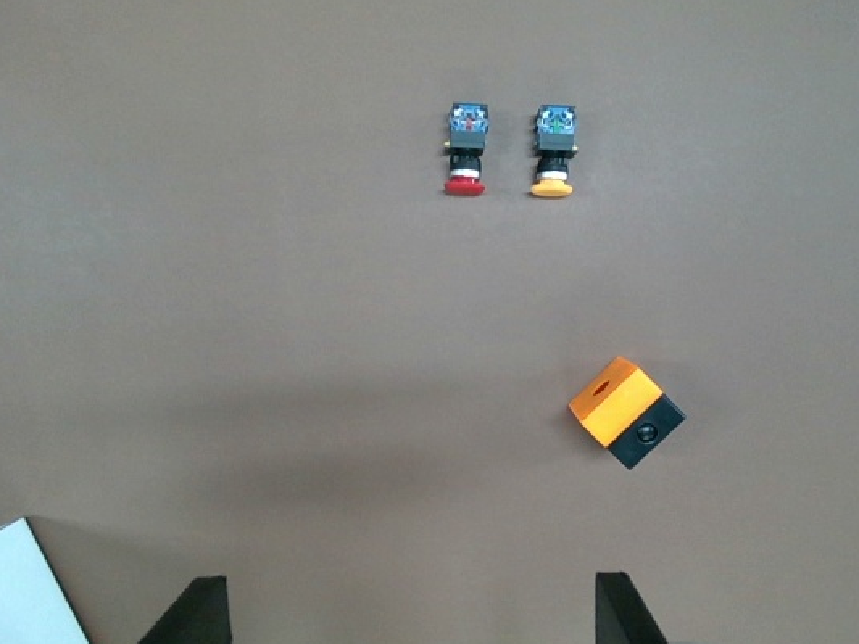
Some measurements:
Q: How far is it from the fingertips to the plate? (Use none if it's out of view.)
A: none
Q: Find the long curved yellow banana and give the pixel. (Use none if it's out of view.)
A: none
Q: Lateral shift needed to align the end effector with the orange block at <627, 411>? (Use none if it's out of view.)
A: Should be 17.0 cm to the right.
